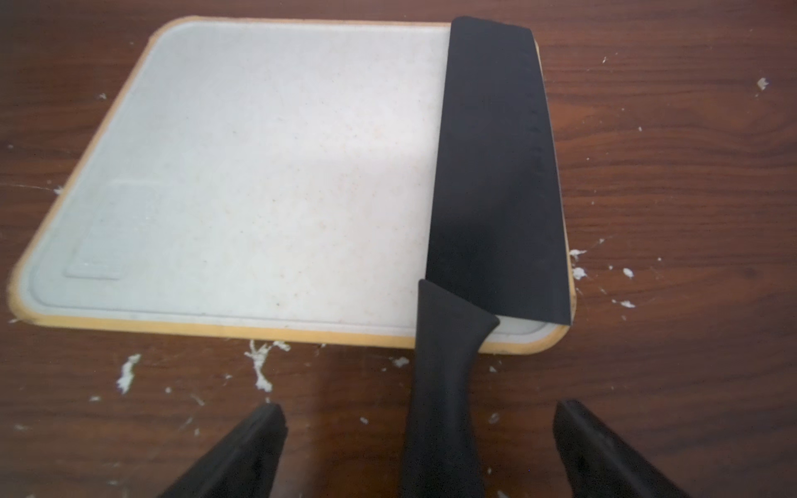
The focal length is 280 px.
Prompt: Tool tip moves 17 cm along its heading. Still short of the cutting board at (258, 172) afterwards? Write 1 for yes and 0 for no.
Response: 0

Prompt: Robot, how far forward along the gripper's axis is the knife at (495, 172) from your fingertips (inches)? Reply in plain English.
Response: In the gripper's forward direction, the gap from the tips to the knife at (495, 172) measures 3.7 in.

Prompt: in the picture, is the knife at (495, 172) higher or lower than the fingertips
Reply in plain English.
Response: The knife at (495, 172) is higher in the picture.

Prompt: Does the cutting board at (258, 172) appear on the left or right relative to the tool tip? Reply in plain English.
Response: With respect to the fingers, the cutting board at (258, 172) is located on the left.

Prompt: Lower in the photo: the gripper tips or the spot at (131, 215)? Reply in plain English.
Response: In the photo, the gripper tips appear lower than the spot at (131, 215).

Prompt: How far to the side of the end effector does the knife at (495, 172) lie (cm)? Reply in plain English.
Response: In the left-right direction, the knife at (495, 172) is displaced from the claw by 4.7 cm right.

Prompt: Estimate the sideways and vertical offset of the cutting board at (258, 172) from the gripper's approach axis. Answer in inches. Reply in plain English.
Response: To line the gripper up with the cutting board at (258, 172) in its own frame, it should move 3.3 in left and 2.1 in up.

